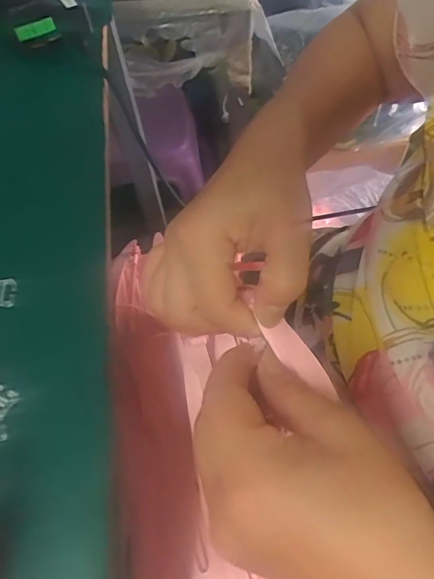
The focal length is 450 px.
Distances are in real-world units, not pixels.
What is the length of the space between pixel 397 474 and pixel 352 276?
20.3 cm

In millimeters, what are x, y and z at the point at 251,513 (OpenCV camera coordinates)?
(13, 73, 157)

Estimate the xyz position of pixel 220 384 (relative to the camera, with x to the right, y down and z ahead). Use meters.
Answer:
(0.003, 0.038, 0.194)

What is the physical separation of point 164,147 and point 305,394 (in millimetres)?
867

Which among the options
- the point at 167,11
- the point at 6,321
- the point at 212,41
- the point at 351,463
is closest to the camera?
the point at 351,463

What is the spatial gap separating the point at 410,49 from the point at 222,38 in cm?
45.6

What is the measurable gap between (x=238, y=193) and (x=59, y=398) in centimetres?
18.4

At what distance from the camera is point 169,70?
0.723 meters

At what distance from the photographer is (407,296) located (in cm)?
26.1

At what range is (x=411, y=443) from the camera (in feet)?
0.943

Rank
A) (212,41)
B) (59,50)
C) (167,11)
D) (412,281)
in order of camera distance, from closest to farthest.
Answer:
1. (412,281)
2. (59,50)
3. (167,11)
4. (212,41)

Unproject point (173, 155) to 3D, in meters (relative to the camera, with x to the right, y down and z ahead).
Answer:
(-0.092, -0.300, 0.994)

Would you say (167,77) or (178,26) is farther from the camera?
(167,77)

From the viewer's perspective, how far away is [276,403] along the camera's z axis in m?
0.199

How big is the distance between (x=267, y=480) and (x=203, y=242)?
0.103 meters

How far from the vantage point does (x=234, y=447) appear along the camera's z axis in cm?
17.0

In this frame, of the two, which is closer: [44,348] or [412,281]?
[412,281]

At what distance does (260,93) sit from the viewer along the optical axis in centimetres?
96.9

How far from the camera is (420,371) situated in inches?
10.34

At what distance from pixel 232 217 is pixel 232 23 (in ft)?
1.806

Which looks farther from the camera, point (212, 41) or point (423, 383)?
point (212, 41)

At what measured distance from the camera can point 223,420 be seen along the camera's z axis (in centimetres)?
18.2

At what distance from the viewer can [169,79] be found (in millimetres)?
721
